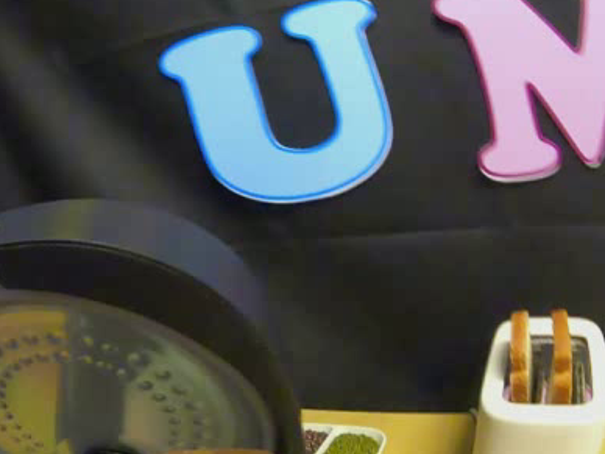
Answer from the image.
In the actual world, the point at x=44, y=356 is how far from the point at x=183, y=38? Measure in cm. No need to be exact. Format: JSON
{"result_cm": 66}
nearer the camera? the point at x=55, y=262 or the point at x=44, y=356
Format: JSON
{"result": "point at x=55, y=262"}
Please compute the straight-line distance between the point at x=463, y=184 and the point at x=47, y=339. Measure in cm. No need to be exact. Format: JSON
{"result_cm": 61}
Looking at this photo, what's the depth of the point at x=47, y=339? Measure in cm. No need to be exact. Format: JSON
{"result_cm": 18}
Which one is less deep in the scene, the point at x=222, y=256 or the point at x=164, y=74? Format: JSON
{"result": "point at x=222, y=256"}
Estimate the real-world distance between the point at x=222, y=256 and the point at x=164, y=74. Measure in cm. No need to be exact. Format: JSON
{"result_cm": 64}
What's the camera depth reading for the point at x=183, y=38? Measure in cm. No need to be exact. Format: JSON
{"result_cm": 71}
